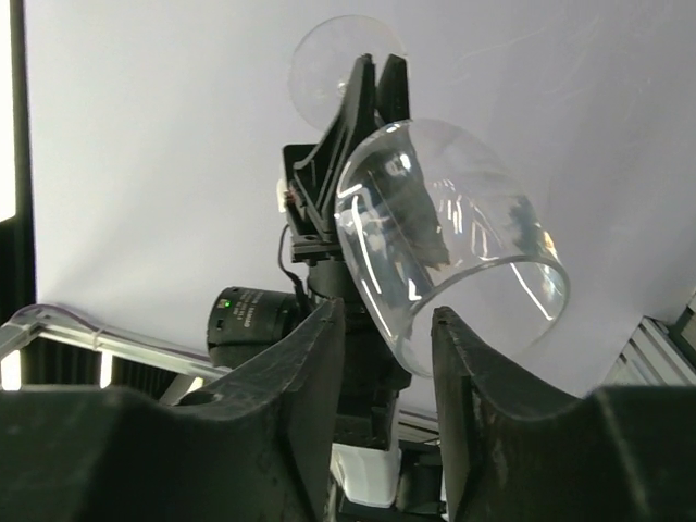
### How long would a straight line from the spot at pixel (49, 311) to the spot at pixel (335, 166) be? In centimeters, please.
71.2 cm

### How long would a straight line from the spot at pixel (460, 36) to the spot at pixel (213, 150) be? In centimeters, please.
35.3 cm

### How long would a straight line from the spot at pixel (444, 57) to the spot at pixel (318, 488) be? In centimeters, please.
56.6 cm

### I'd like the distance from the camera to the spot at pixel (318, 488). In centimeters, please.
11.2 cm

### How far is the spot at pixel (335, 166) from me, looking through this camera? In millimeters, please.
263 mm

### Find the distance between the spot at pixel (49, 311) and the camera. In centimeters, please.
78.8 cm

